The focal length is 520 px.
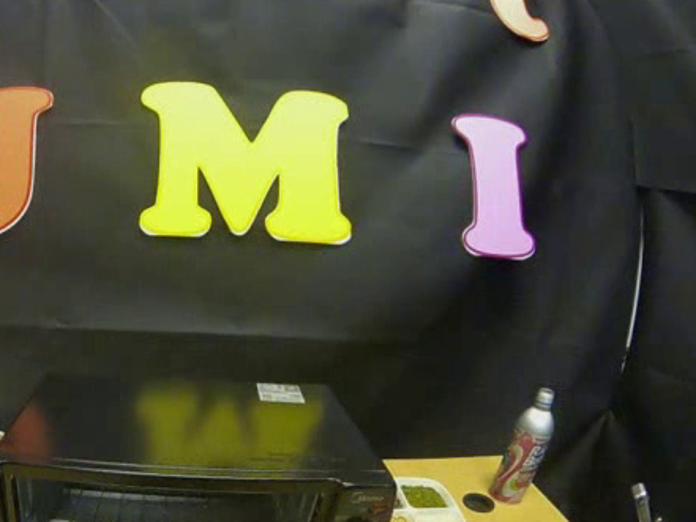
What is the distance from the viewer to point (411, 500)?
0.644 meters

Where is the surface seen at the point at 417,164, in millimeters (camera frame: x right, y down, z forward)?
(139, -198, 915)

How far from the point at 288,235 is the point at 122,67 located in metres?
0.430

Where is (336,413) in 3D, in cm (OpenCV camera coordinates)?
(-0.5, 17.5, 50.3)

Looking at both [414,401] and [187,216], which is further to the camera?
[414,401]

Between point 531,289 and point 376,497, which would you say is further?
point 531,289

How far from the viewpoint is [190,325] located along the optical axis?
2.554 ft

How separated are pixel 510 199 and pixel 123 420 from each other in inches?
33.50

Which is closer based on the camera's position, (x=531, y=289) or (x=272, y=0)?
(x=272, y=0)

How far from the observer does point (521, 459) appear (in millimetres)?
682

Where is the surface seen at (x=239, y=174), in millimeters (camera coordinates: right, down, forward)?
(-171, -165, 821)

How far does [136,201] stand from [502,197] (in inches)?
27.00

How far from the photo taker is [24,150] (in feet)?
2.249

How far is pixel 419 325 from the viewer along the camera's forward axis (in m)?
0.918

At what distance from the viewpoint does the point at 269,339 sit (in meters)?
0.823

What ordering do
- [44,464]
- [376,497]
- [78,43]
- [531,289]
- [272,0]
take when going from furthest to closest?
[531,289]
[272,0]
[78,43]
[376,497]
[44,464]

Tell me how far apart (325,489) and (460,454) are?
721mm

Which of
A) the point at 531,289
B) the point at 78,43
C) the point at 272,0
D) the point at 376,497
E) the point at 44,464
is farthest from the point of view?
the point at 531,289

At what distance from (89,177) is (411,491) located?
74.2 cm

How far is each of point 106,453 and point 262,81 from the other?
73.7 centimetres

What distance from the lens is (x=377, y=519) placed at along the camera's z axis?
1.244 ft

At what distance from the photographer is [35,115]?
69.3cm

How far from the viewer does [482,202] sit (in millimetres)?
955
